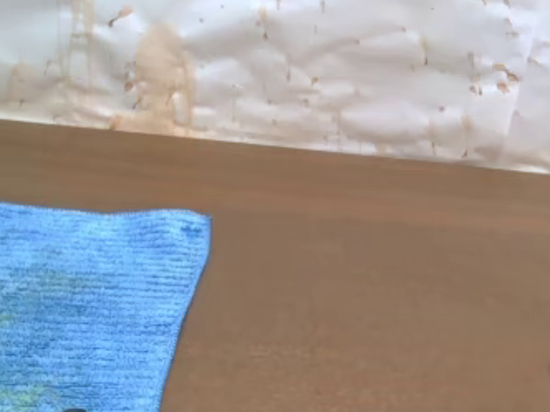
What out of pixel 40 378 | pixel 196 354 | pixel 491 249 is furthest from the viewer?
pixel 491 249

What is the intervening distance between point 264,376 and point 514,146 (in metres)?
0.44

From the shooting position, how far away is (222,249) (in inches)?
17.01

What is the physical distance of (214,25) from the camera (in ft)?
1.86

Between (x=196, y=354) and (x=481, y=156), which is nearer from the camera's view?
(x=196, y=354)

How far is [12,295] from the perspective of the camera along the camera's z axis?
363mm

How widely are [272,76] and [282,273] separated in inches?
10.23

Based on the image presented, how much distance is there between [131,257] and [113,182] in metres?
0.13

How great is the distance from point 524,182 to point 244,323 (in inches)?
15.67

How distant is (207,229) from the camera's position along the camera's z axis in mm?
440

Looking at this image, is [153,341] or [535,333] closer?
[153,341]

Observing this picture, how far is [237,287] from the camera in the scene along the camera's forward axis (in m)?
0.39

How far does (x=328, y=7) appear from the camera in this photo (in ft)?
1.82

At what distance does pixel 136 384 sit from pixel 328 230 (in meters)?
0.22

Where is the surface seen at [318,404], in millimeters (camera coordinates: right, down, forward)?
(26, 115, 302)

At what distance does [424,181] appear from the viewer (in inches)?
22.53

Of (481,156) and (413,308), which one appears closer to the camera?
(413,308)

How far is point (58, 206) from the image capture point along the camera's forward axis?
0.47 metres

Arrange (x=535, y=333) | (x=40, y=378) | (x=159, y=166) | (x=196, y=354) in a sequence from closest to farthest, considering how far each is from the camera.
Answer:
(x=40, y=378) < (x=196, y=354) < (x=535, y=333) < (x=159, y=166)

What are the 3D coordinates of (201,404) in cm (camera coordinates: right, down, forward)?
(-4.0, 11.1, 29.8)

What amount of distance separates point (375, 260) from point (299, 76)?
24.4 cm

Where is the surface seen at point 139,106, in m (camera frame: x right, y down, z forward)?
(-0.143, -0.106, 0.607)

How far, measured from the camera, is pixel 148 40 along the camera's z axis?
0.58m
